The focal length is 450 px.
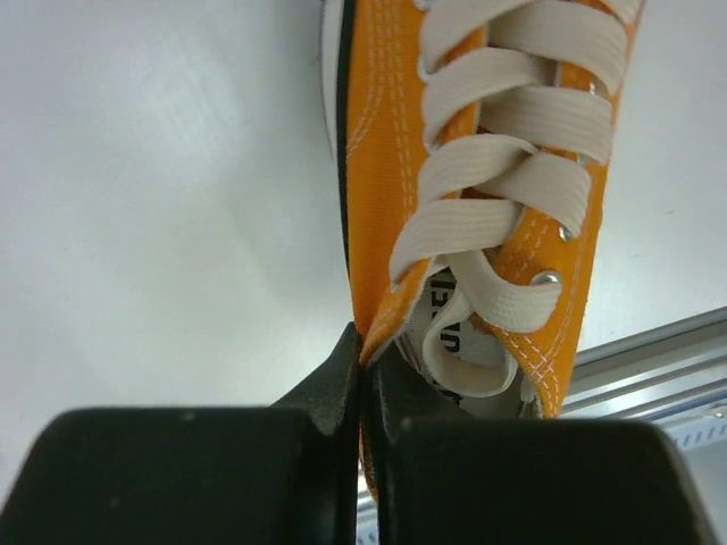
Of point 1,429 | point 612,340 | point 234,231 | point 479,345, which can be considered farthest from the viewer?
point 612,340

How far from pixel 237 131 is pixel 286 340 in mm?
118

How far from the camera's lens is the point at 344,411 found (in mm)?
78

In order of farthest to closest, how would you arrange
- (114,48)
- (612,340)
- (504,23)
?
(612,340) → (114,48) → (504,23)

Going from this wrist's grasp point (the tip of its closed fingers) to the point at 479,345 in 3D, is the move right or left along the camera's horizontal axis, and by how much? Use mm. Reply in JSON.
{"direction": "right", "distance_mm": 30}

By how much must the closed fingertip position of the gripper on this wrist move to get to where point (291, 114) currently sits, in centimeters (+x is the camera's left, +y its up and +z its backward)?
(3.1, 8.5, -3.4)

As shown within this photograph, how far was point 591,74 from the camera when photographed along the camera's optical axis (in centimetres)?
8.9

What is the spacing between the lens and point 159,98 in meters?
0.172

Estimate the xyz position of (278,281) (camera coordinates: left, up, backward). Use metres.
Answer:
(0.046, -0.003, -0.227)

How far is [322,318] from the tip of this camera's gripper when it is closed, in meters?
0.100

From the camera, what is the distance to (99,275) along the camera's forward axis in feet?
0.687

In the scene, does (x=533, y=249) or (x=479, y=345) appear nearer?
(x=533, y=249)

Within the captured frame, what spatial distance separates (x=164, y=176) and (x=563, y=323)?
16.7 centimetres

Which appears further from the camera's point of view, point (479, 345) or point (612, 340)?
point (612, 340)

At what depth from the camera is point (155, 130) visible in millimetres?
178

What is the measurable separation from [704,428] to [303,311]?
0.371 m

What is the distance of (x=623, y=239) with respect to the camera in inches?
9.82

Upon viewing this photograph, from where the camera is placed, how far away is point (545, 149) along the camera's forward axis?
9.0cm

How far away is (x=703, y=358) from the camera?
0.326 m

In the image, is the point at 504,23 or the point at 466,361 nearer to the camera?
the point at 504,23

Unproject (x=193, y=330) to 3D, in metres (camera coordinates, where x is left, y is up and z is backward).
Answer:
(0.094, -0.030, -0.236)

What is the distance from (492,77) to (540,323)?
5.2cm

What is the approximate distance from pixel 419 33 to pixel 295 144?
0.325 feet

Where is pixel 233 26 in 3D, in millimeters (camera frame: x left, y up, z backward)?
(50, 92, -163)

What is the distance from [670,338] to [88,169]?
36.2cm

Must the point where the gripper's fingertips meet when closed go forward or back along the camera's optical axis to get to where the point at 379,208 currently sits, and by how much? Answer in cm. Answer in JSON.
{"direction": "back", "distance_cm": 3.5}

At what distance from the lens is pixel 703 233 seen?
25.7cm
